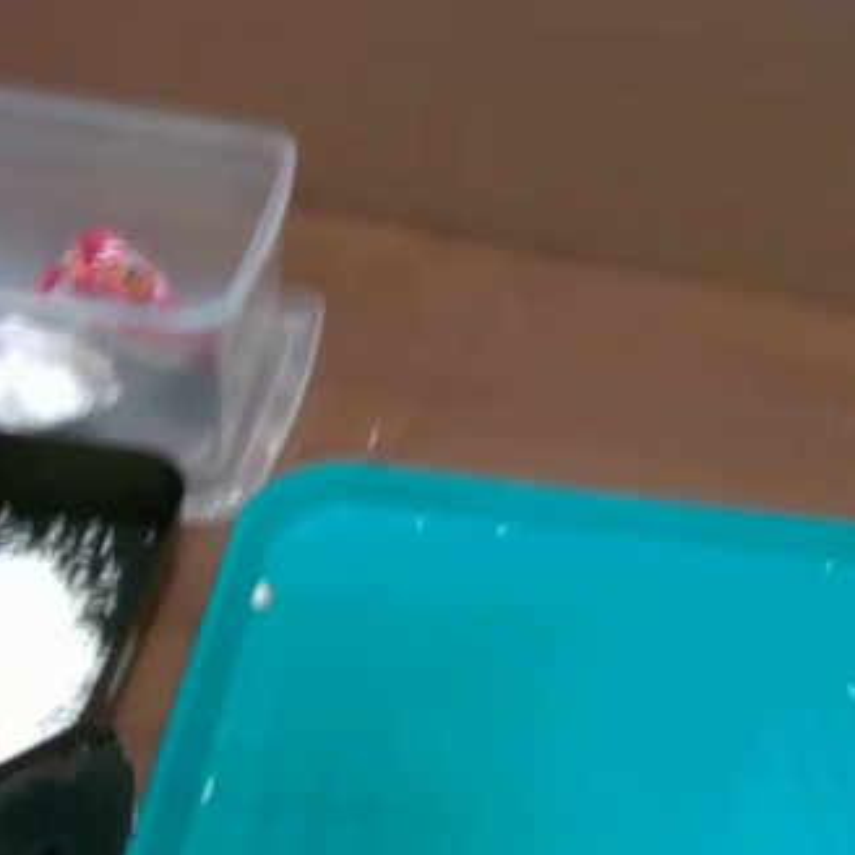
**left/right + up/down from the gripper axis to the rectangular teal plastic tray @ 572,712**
right 0.014 m, then down 0.165 m

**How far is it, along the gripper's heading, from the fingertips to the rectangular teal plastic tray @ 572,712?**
0.192 m

